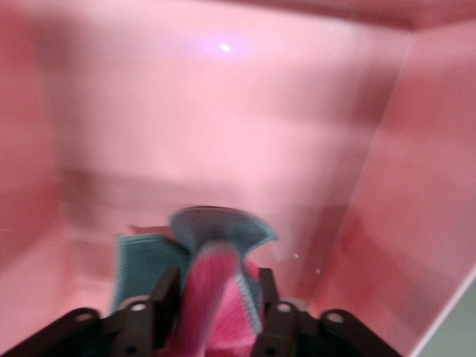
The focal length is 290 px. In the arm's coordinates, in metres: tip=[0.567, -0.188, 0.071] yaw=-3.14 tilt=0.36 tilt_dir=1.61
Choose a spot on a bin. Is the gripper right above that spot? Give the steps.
Bin: pixel (316, 117)
Going straight down, the gripper lands at: (220, 284)
Error right in the picture ≈ 0.062 m
Error up in the picture ≈ 0.078 m
Picture right, in the arm's axes = (cos(yaw), sin(yaw)) = (cos(-3.14), sin(-3.14)) = (-1.000, -0.002)
Picture up, in the arm's axes = (-sin(yaw), cos(yaw)) = (0.002, -1.000)
Move = error right · picture right + error up · picture up = 0.062 · (-1.000, -0.002) + 0.078 · (0.002, -1.000) = (-0.062, -0.078) m
Goal = tip + move = (0.567, -0.188) + (-0.062, -0.078) = (0.505, -0.266) m
Length of the move = √((-0.062)² + (-0.078)²) = 0.100 m
Lined up (within 0.02 m)? 0.100 ≥ 0.02, so no
